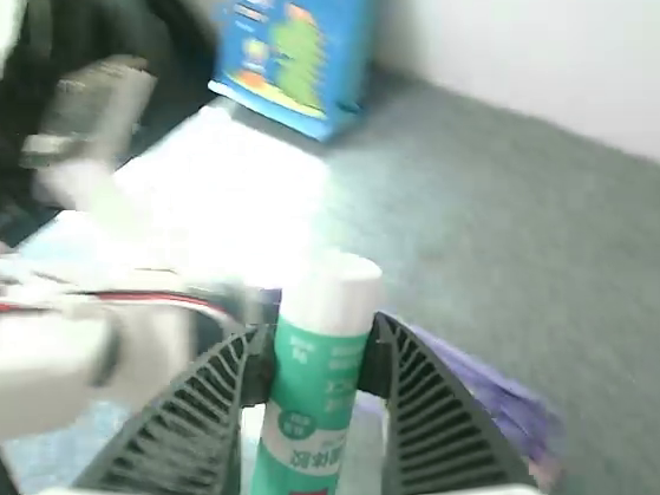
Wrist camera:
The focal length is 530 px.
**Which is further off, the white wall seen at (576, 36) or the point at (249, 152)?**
the point at (249, 152)

